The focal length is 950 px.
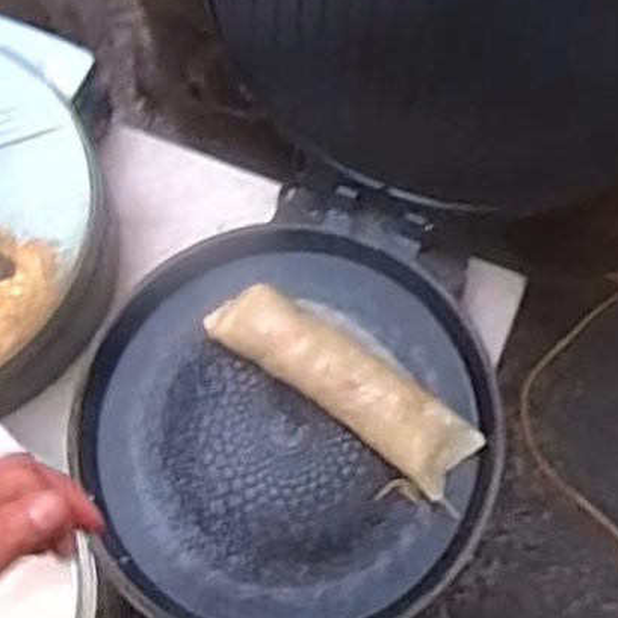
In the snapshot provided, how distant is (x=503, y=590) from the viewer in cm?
117.4

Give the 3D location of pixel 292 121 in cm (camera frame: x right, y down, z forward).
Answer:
(-1.4, -15.5, 77.8)

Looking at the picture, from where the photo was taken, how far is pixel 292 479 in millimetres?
794

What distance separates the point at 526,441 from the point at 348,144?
615 millimetres

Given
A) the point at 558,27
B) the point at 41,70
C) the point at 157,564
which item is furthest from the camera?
the point at 41,70

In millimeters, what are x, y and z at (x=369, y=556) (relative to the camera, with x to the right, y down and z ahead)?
(49, 197, 777)

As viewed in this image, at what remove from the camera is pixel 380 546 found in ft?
2.554

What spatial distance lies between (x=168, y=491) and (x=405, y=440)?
0.199m

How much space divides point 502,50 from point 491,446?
1.078ft

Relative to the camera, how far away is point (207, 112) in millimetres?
1142

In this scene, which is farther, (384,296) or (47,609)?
(47,609)

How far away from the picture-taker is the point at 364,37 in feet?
2.213

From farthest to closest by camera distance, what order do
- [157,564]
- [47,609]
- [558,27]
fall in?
[47,609], [157,564], [558,27]

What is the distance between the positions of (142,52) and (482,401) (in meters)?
0.878

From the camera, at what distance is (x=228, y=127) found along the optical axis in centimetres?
114.3

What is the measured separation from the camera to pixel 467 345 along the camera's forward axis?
2.713 feet

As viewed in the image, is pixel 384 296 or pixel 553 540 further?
pixel 553 540

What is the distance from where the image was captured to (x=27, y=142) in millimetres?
827

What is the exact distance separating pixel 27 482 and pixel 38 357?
1.537 ft

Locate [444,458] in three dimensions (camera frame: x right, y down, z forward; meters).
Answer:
(0.111, 0.121, 0.781)

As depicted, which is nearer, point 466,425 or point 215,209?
point 466,425

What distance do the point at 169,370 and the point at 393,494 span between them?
0.217 m

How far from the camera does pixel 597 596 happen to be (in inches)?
45.92
